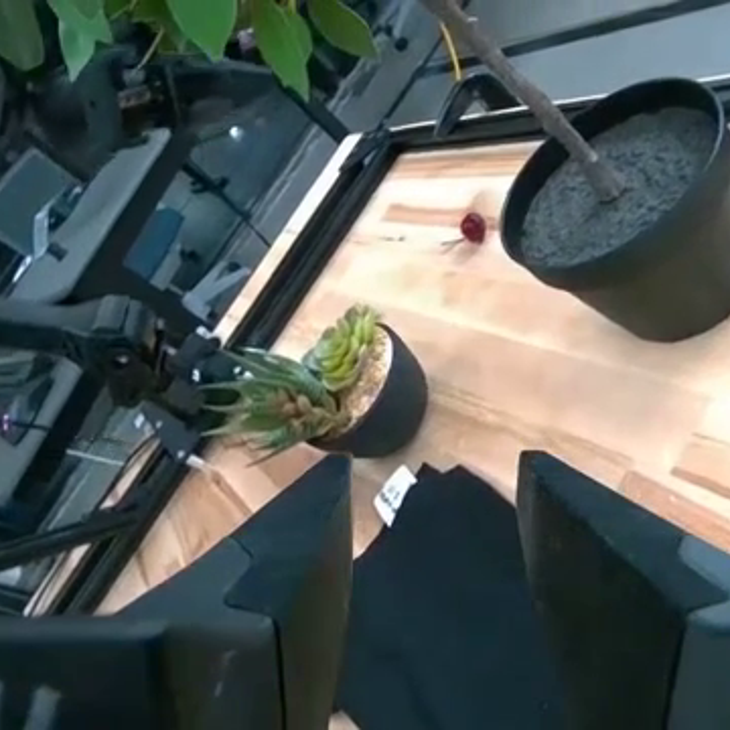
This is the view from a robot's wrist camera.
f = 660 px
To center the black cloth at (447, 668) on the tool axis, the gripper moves 2 centimetres to the right and 21 centimetres down.
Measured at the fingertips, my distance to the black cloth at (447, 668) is 27 centimetres.
